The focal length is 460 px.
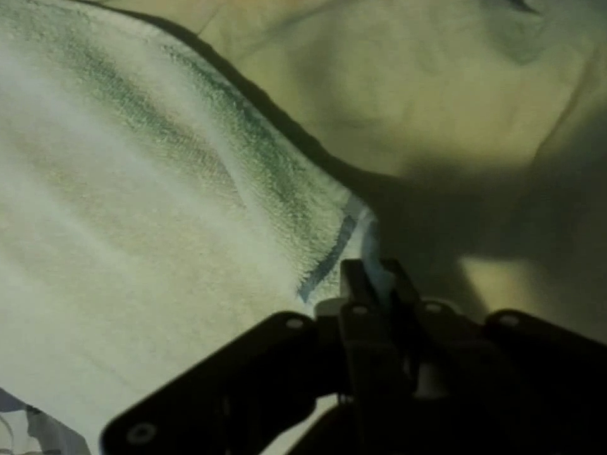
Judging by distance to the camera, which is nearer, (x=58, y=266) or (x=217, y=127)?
(x=217, y=127)

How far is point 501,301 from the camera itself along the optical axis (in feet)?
0.702

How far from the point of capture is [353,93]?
20.8cm

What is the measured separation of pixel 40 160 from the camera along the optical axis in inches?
11.10

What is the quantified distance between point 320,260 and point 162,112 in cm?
11.4

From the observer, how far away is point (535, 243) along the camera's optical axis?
204mm

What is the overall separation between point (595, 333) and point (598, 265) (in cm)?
3.5

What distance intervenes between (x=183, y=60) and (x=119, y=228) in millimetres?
105

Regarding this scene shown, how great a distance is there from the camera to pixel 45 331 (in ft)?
1.116

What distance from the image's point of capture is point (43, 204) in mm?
293

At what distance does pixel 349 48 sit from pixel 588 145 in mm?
107

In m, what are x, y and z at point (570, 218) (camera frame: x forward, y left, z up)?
(0.198, -0.111, 0.004)

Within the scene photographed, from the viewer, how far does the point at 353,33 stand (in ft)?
0.687

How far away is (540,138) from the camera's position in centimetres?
19.2

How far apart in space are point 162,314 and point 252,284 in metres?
0.067

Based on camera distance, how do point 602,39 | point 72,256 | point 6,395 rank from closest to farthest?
point 602,39 < point 72,256 < point 6,395

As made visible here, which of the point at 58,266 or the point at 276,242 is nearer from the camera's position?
the point at 276,242

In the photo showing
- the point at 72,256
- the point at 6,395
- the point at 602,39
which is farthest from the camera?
the point at 6,395

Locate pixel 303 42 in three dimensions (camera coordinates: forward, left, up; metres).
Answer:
(0.215, 0.000, 0.085)

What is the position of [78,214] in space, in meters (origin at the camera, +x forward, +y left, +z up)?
(0.280, 0.137, 0.008)

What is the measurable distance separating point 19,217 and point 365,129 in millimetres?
244

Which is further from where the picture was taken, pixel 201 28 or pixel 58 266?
pixel 58 266

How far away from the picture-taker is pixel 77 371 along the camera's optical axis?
0.340 m
